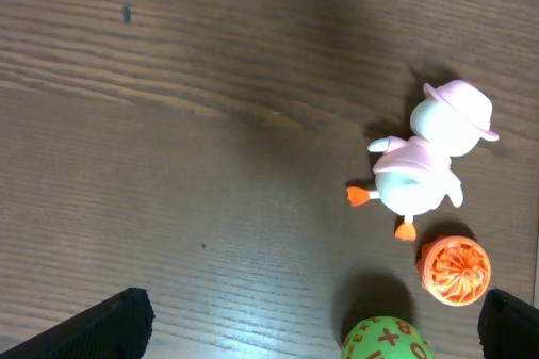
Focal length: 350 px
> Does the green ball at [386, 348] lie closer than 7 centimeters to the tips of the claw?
nope
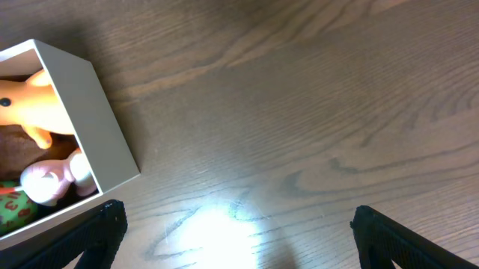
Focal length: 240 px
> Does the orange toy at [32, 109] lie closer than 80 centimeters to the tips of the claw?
yep
